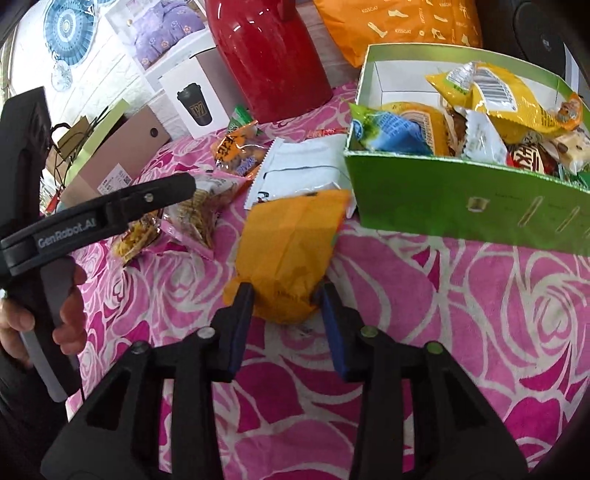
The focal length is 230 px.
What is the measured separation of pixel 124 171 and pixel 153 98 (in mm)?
195

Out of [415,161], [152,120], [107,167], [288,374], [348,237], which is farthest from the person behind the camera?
[152,120]

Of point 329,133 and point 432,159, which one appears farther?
point 329,133

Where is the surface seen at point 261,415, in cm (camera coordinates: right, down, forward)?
(-1.3, 10.5, 9.8)

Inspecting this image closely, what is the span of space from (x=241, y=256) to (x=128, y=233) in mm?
169

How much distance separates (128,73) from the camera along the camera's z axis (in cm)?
34.4

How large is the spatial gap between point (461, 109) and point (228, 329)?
20.2cm

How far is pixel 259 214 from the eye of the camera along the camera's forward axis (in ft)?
0.478

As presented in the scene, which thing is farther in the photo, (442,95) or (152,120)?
(152,120)

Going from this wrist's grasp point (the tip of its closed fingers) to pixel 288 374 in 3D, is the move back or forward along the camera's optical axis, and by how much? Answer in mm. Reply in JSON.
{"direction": "back", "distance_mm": 19}

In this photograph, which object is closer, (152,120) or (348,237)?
(348,237)

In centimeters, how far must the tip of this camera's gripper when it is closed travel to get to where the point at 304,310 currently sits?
1.9

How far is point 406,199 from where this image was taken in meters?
0.110

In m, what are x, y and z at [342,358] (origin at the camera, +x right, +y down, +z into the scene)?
(0.019, 0.043, 0.067)

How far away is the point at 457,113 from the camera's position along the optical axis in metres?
0.117

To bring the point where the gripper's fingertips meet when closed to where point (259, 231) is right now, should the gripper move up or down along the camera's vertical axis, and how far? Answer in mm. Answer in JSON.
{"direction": "up", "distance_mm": 37}

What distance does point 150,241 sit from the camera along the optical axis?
21.8 centimetres

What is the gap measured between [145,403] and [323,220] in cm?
11.9

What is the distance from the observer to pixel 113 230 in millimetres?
83

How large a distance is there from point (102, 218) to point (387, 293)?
0.504 feet

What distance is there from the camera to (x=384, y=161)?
0.307 feet

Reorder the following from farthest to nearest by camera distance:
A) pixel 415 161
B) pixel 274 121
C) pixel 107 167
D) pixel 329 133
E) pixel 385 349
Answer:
1. pixel 107 167
2. pixel 274 121
3. pixel 329 133
4. pixel 415 161
5. pixel 385 349

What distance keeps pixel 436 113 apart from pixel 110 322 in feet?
1.239

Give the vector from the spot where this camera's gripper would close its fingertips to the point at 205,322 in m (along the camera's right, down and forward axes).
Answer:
(-0.059, 0.029, 0.020)

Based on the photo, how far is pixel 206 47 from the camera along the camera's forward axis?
307mm

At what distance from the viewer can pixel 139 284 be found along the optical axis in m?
0.208

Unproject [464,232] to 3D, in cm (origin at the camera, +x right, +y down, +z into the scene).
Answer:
(11.1, 0.0, 10.8)
